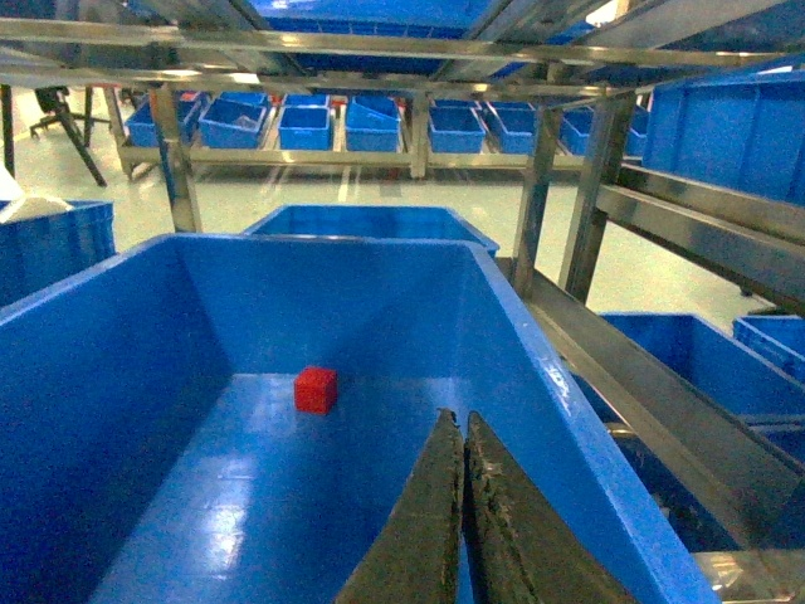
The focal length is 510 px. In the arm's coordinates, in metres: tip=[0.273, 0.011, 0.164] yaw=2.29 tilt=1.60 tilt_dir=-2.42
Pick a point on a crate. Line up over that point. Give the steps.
Crate: at (535, 364)
Going straight down, the gripper lands: below the picture
Offset right in the picture ≈ 0.057 m
Offset up in the picture ≈ 0.153 m
Picture right, in the arm's axes = (cos(yaw), sin(yaw)) = (cos(2.29), sin(2.29)) = (-0.659, 0.752)
Picture up, in the arm's axes = (-sin(yaw), cos(yaw)) = (-0.752, -0.659)
Move = offset right × picture right + offset up × picture up = 0.057 × (-0.659, 0.752) + 0.153 × (-0.752, -0.659) = (-0.153, -0.058) m
Goal = tip + move = (0.273, 0.011) + (-0.153, -0.058) = (0.120, -0.047) m
Length of the move = √((-0.153)² + (-0.058)²) = 0.164 m
Lined up before the move (within 0.02 m)? 0.164 ≥ 0.02, so no
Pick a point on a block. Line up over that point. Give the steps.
Block: at (315, 390)
Going straight down, the gripper lands: below the picture
Offset right in the picture ≈ -0.109 m
Offset up in the picture ≈ 0.344 m
Picture right, in the arm's axes = (cos(yaw), sin(yaw)) = (cos(2.29), sin(2.29)) = (-0.659, 0.752)
Picture up, in the arm's axes = (-sin(yaw), cos(yaw)) = (-0.752, -0.659)
Move = offset right × picture right + offset up × picture up = -0.109 × (-0.659, 0.752) + 0.344 × (-0.752, -0.659) = (-0.187, -0.309) m
Goal = tip + move = (0.273, 0.011) + (-0.187, -0.309) = (0.086, -0.298) m
Length of the move = √((-0.187)² + (-0.309)²) = 0.361 m
Lined up before the move (within 0.02 m)? 0.361 ≥ 0.02, so no
